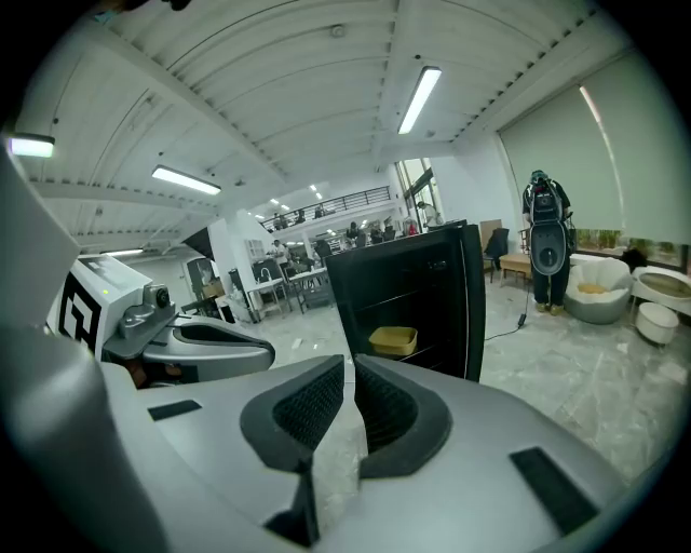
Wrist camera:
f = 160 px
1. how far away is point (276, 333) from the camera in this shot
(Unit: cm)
Roughly 257.1 cm from the viewpoint.
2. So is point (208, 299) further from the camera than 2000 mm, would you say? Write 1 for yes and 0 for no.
1
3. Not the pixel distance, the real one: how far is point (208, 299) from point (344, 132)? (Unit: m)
Looks like 4.748 m.
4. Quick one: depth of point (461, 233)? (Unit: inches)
Around 15.2 in.
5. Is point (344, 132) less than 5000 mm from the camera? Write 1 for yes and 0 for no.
1
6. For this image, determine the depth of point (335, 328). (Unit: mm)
The depth is 2300 mm.
